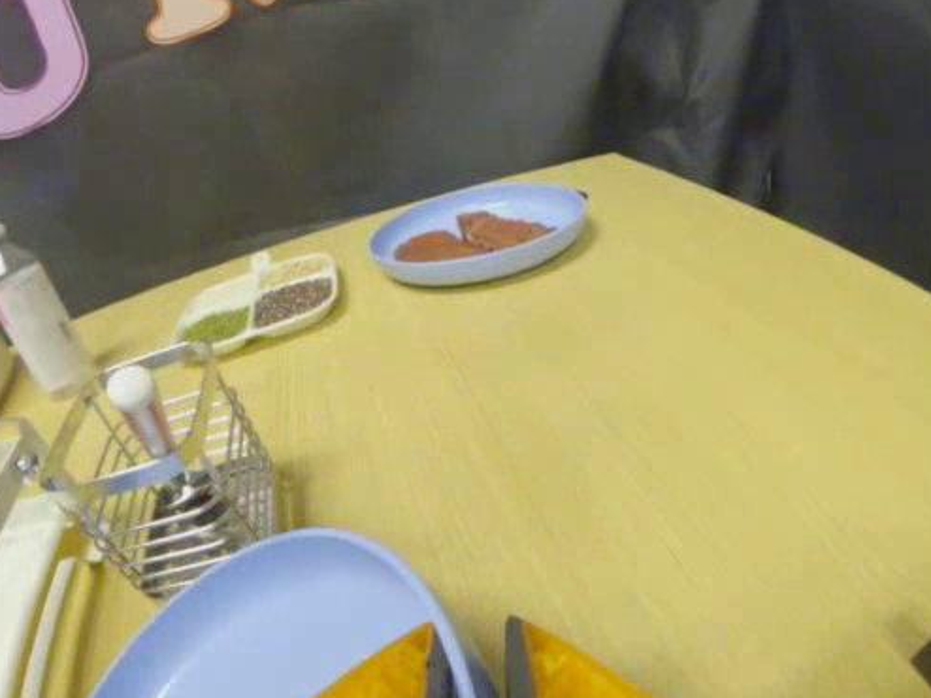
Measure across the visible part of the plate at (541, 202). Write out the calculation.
Real span ≈ 20.3 cm
Edge pixels: (375, 260), (584, 208)
Apparent span = √((584 - 375)² + (260 - 208)²) = 215 px
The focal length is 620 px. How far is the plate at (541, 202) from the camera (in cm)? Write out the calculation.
Depth = focal length × real span / apparent span = 620 × 20.3 / 215 = 58.5 cm
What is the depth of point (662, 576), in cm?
23.4
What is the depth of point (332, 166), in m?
0.81
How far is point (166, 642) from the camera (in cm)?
20.7
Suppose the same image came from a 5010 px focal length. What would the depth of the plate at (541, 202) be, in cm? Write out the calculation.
Depth = focal length × real span / apparent span = 5010 × 20.3 / 215 = 473.0 cm
